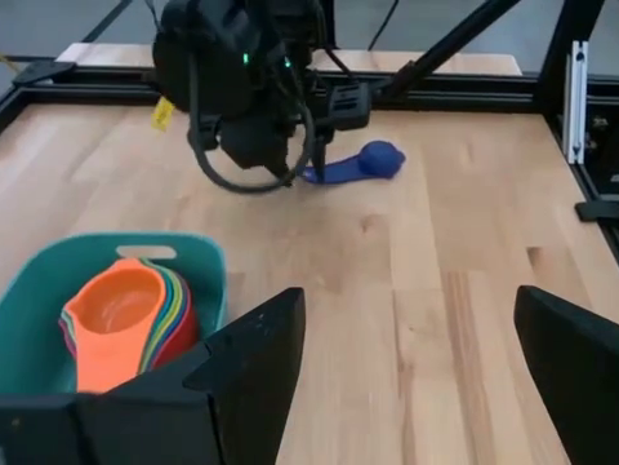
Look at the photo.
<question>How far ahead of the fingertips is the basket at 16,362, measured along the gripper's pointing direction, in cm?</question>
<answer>around 13.9 cm</answer>
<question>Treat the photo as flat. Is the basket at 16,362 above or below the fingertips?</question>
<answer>below</answer>
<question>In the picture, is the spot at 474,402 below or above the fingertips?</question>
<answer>below</answer>
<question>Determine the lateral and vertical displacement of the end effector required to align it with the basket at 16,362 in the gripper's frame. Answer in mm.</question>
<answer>253 mm to the left, 122 mm down</answer>
